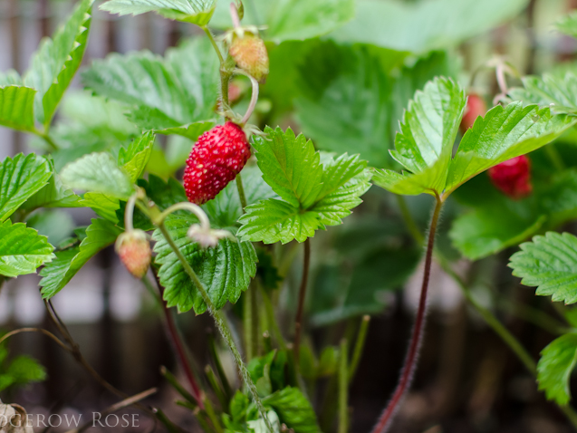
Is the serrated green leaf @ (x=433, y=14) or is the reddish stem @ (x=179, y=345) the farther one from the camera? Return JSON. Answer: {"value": "serrated green leaf"}
